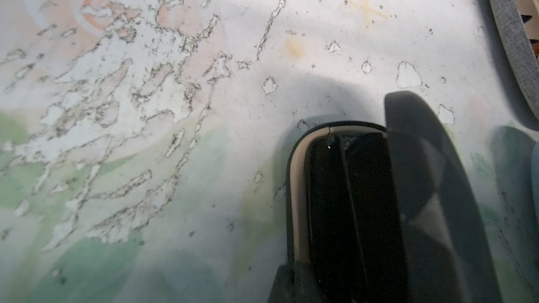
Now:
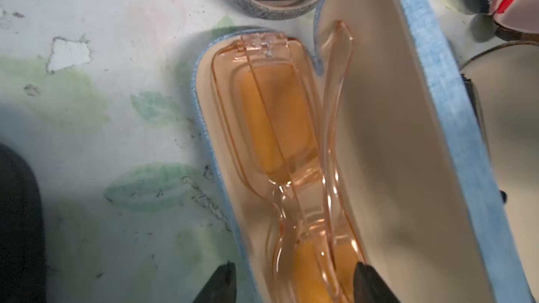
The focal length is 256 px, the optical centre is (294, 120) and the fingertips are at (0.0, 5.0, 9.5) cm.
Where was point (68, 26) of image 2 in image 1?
[445, 100]
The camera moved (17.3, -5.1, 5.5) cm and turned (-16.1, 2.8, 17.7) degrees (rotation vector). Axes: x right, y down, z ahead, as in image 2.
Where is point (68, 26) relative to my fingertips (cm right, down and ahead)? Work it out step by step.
Same point in image 1: (445, 100)
Lens distortion: small
Corrected for the turn = (445, 100) rotated by (16.1, -2.8, -17.7) degrees = (416, -21)
Shift in x = 416 − 68 = 348 px
Pixels from centre = 416 − 294 = 122 px
Depth = (focal length × move right − pixels from centre × move ahead) / shift = (256 × 17.3 − 122 × 5.5) / 348 = (4428.8 − 671) / 348 = 3757.8 / 348 = 10.8 cm
Right of the camera ≈ -9.5 cm
Down from the camera ≈ -3.7 cm
Offset = (right, down, depth) − fingertips = (-9.5, -3.7, 10.8) − (0.0, 5.0, 9.5) = (-9.5, -8.7, 1.3) cm
Between the fingers? no
